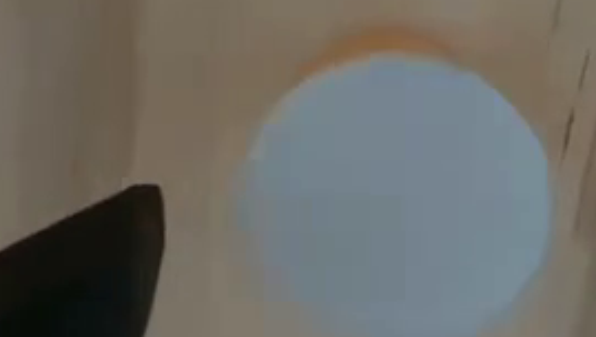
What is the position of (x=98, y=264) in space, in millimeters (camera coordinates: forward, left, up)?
(85, 23, -11)

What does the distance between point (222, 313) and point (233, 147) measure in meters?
0.043

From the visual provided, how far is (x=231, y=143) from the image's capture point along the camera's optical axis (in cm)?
17.3

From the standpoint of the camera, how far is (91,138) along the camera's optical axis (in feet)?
0.573

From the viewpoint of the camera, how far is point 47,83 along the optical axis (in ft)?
0.562

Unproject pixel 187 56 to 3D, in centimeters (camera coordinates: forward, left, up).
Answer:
(16.8, 2.6, 2.6)

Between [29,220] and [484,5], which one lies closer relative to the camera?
[484,5]

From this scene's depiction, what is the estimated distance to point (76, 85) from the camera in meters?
0.171

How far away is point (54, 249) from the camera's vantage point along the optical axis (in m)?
0.084

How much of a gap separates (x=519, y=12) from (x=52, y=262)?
121 millimetres

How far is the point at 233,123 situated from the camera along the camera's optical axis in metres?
0.172

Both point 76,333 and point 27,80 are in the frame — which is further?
point 27,80

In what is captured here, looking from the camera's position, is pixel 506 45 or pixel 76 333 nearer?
pixel 76 333

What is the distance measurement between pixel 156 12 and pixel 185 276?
65mm

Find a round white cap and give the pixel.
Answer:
[397,207]

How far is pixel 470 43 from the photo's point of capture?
0.163 m

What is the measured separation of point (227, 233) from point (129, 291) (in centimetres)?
8.4

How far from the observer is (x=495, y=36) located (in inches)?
6.39
